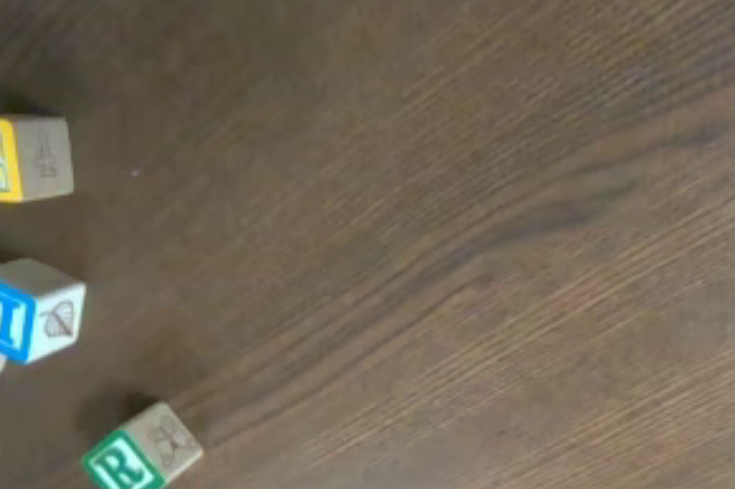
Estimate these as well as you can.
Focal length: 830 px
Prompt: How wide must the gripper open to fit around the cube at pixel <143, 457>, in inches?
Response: 1.6 in

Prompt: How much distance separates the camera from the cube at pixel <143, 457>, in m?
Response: 0.337 m

